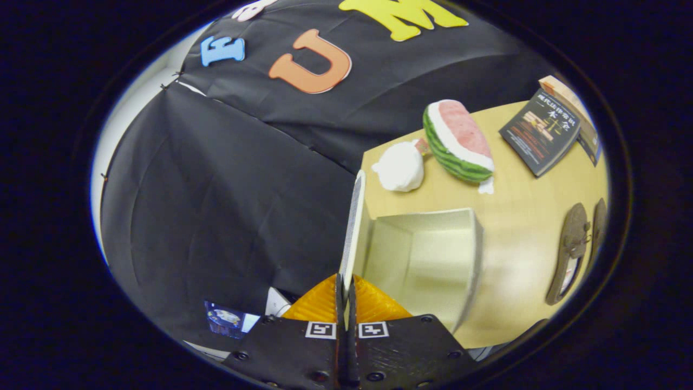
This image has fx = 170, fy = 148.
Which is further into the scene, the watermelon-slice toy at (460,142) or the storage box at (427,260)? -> the storage box
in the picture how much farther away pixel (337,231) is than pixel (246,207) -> by 11.7 in
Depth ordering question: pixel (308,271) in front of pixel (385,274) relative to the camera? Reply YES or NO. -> NO.
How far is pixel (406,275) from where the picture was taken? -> Somewhere near 15.2 in.
